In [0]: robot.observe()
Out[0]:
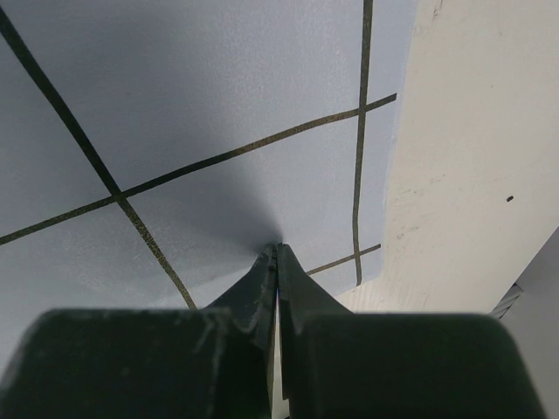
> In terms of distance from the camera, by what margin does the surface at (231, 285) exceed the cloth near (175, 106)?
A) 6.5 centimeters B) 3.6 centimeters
A)
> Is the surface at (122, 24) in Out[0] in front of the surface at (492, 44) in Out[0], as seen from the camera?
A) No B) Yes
B)
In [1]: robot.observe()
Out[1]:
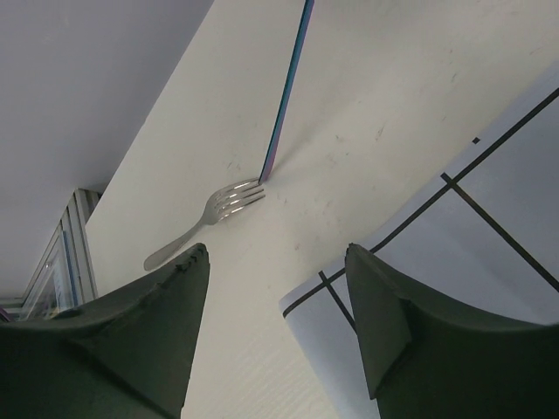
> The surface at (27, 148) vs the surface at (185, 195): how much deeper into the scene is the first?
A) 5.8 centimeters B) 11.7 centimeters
B)
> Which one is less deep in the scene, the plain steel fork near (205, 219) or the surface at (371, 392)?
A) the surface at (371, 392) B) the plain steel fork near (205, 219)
A)
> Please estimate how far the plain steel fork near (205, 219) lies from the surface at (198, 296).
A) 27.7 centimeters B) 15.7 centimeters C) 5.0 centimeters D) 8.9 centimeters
B)
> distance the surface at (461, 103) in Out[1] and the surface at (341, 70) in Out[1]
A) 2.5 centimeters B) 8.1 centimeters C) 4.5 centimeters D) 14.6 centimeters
B)
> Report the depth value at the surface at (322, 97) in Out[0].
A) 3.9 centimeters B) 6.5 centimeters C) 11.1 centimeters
C)
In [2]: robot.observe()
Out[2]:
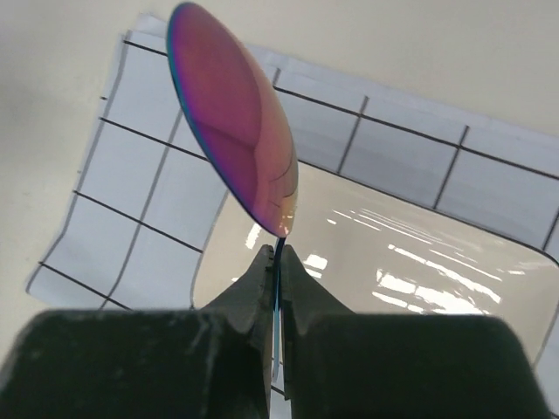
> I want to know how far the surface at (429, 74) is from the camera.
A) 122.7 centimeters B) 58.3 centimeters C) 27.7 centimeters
C)
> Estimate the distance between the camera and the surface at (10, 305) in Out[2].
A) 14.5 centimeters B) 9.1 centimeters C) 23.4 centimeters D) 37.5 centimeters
D)
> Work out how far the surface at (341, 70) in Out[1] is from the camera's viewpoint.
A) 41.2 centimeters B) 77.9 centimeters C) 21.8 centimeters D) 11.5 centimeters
C)
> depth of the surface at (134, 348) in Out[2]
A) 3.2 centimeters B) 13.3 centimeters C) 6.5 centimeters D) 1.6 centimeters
A)
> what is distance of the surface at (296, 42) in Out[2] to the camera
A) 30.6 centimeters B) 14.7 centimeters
A)
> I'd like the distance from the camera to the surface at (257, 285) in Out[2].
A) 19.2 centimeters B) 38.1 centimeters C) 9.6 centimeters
C)
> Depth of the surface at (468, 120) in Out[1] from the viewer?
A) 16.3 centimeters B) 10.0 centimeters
A)
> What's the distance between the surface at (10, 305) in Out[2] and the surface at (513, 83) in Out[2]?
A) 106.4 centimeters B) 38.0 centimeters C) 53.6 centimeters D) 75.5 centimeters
C)
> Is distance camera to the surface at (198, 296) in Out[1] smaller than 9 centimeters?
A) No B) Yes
A)
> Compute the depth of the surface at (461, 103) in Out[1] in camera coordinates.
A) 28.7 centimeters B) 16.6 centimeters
B)
